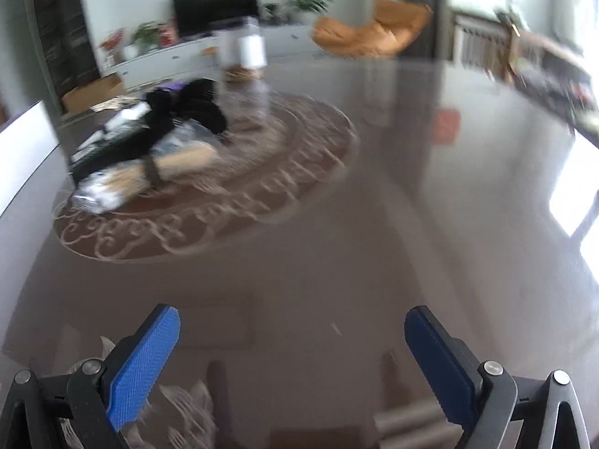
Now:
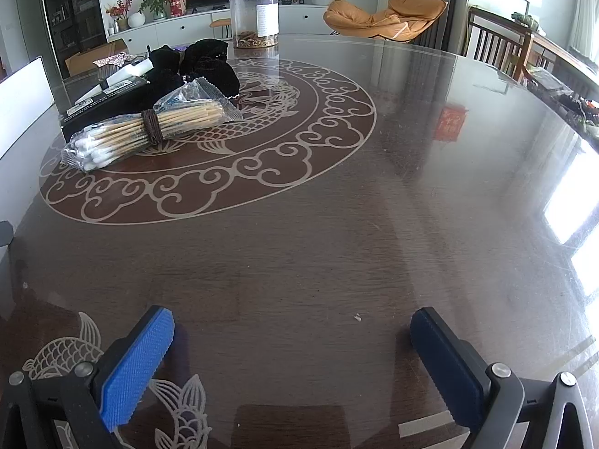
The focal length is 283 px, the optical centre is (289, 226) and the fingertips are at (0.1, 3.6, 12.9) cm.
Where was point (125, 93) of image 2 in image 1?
[125, 138]
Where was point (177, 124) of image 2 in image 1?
[174, 167]
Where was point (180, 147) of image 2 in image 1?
[178, 188]
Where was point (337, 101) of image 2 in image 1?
[322, 131]
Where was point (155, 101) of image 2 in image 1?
[152, 145]
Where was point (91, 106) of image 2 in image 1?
[95, 152]
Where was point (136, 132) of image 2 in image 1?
[137, 176]
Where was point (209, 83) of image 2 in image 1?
[200, 125]
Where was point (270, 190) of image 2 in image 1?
[261, 224]
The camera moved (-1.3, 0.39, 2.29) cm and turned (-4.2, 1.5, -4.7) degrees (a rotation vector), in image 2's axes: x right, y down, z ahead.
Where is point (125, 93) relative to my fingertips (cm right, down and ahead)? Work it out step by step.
In image 1: (125, 138)
Lens distortion: too large to triangulate
Depth ≈ 22.2 cm
Right of the camera ≈ -16.2 cm
Down from the camera ≈ -13.1 cm
Offset = (right, down, depth) - fingertips = (-16.2, -13.1, 22.2) - (0.1, 3.6, 12.9) = (-16.3, -16.7, 9.3) cm
Between the fingers? no
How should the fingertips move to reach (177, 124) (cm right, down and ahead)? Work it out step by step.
In image 1: (174, 167)
Lens distortion: too large to triangulate
Depth ≈ 19.9 cm
Right of the camera ≈ -8.8 cm
Down from the camera ≈ -8.0 cm
Offset = (right, down, depth) - fingertips = (-8.8, -8.0, 19.9) - (0.1, 3.6, 12.9) = (-8.9, -11.6, 7.0) cm
Between the fingers? no
